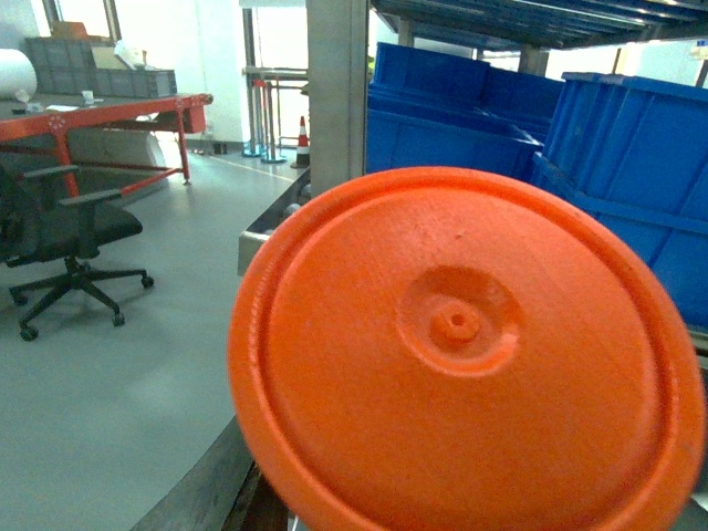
Along the viewing direction, how far away is point [647, 318]? ~6.9 centimetres
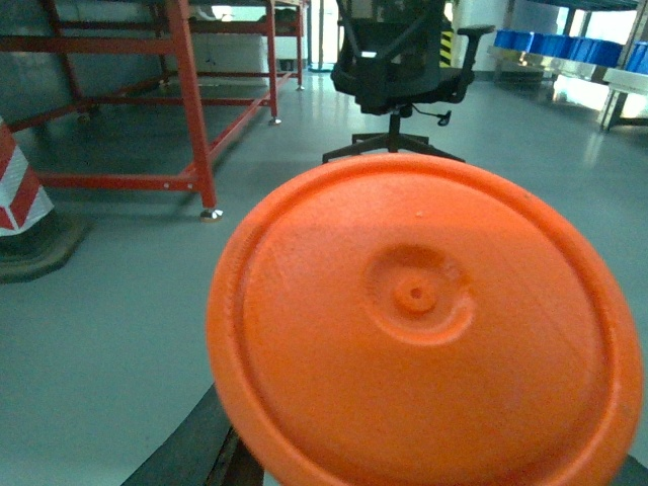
Along the viewing direction, how far away is point [230, 438]? ~6.9 centimetres
